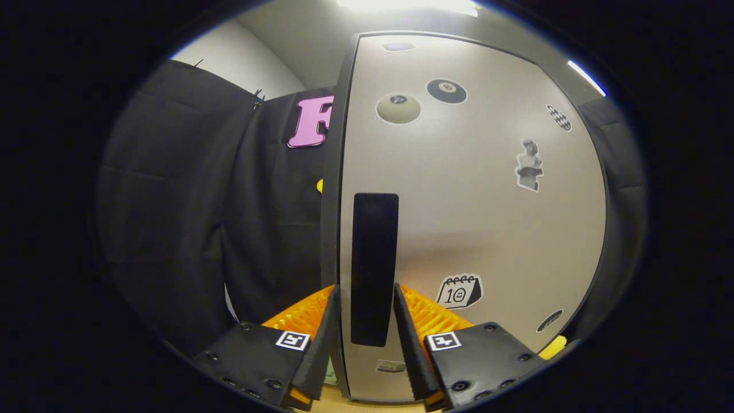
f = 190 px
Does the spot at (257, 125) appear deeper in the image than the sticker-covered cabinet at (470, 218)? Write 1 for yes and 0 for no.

1

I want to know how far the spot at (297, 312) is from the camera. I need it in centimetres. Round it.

9 centimetres

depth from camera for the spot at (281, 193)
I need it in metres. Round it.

0.71 metres

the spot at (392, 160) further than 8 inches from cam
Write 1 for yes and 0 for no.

0

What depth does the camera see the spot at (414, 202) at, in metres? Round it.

0.15 metres

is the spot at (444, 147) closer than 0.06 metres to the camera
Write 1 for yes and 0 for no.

0

